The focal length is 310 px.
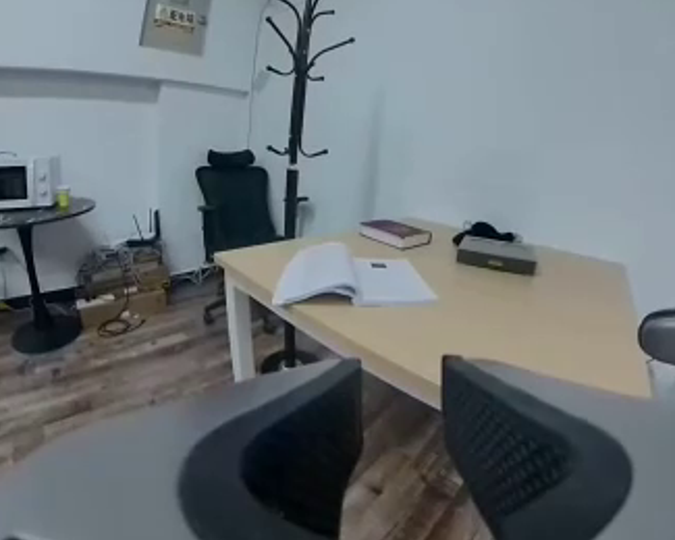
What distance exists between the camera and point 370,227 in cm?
109.9

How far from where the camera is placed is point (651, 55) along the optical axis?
23.17 inches

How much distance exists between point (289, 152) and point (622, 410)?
125.3cm

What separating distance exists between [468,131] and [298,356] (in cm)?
139.0

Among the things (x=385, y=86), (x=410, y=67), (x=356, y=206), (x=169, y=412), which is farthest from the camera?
(x=356, y=206)

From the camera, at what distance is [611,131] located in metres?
0.785

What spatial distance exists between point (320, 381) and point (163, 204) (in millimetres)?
2375

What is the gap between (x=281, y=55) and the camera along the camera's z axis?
1905mm

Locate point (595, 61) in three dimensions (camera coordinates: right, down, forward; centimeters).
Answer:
(93.0, -74.1, 73.9)

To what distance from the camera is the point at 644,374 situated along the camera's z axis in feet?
1.246

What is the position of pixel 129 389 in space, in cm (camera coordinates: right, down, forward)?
(-93.1, 55.4, 131.9)

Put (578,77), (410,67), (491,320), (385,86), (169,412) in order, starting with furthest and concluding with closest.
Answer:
(385,86) > (410,67) > (578,77) > (491,320) > (169,412)

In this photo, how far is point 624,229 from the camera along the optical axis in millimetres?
849

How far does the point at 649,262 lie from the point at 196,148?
265.1 centimetres

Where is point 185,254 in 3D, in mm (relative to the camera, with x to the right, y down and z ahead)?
(-1137, -90, 2313)

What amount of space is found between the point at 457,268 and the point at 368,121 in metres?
1.070

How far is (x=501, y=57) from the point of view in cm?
98.0

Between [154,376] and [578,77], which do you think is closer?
[578,77]

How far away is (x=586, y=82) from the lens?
2.587 ft

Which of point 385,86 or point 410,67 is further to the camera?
point 385,86

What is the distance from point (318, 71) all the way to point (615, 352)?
6.560 ft

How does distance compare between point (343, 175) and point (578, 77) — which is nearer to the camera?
point (578, 77)

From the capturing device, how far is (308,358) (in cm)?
168.1
